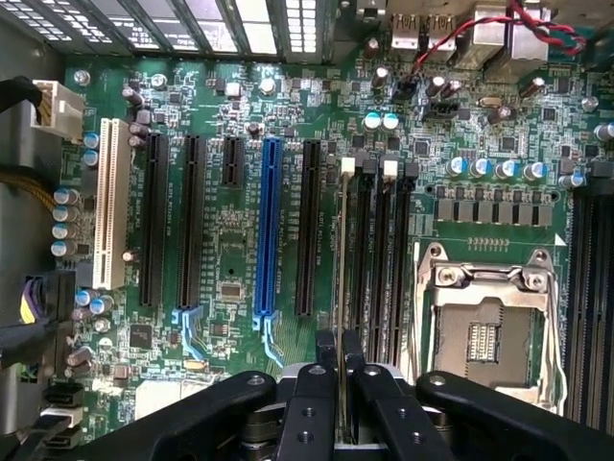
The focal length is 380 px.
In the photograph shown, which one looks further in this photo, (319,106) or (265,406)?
(319,106)

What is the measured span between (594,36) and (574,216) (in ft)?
0.298

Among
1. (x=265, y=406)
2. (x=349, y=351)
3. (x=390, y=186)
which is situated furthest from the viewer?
(x=390, y=186)

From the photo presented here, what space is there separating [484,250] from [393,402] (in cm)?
13.4

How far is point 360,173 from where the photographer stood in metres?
0.194

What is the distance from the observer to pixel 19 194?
183 mm

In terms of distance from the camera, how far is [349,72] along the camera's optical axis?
19.9 cm

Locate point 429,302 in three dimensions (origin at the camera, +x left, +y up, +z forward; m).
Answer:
(-0.064, -0.035, 0.196)

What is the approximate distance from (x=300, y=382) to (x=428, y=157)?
14.1 cm

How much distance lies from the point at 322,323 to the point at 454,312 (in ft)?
0.226

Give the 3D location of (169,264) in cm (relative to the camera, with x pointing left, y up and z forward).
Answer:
(7.3, -1.6, 20.0)

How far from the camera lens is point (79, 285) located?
0.652 ft

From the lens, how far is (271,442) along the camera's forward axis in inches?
3.89

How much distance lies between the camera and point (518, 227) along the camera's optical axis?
19.8 cm

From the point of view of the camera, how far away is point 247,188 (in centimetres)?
20.1

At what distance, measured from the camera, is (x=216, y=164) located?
0.659 feet

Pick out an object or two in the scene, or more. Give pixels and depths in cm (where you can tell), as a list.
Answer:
- glossy green motherboard (230,259): 20.1 cm
- thin ram (342,259)
